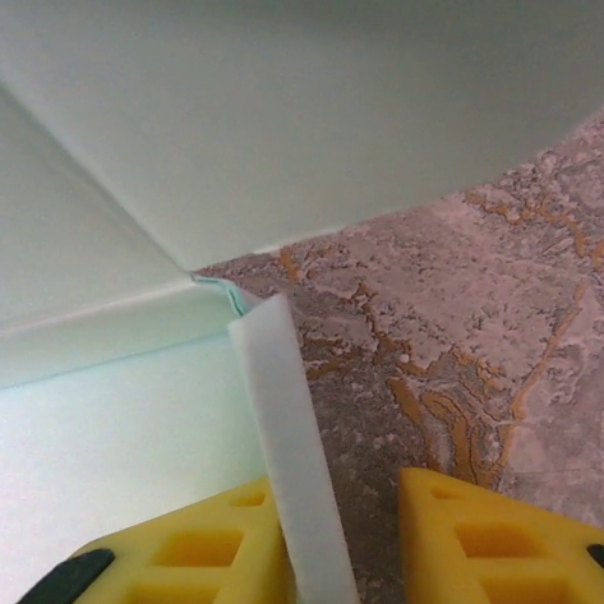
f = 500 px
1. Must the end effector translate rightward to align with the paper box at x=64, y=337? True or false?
False
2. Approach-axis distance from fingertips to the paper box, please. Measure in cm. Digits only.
1.6
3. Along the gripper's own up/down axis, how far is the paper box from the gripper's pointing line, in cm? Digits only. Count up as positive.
+2.5
